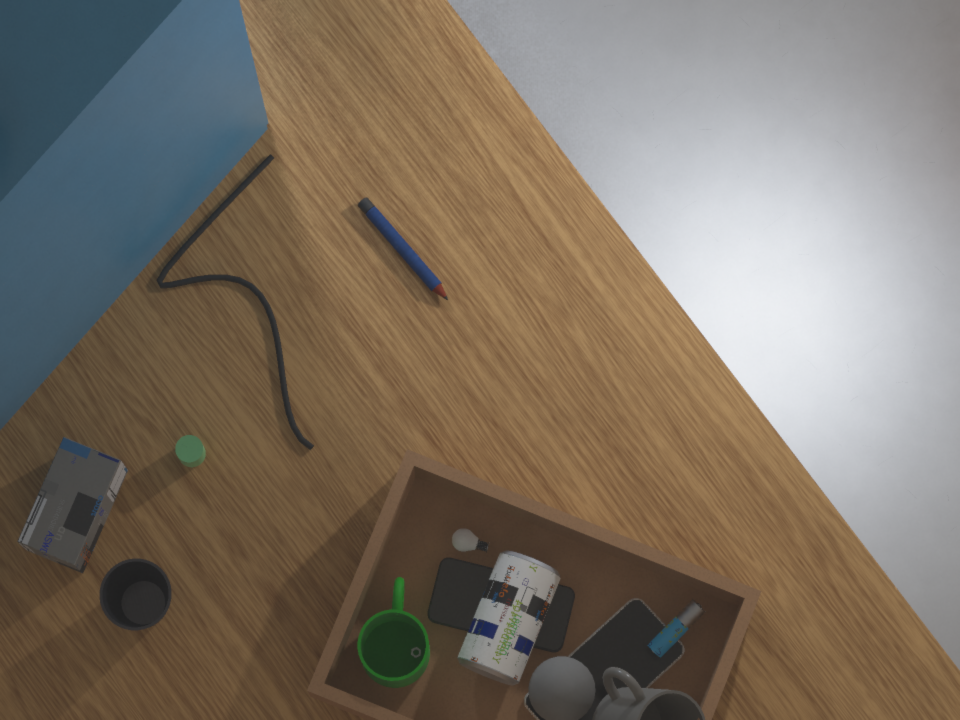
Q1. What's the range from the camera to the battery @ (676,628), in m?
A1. 3.04 m

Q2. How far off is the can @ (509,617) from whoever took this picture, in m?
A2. 3.01 m

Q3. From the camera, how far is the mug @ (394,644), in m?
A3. 3.07 m

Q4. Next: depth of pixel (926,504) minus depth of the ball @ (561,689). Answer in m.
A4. 0.85 m

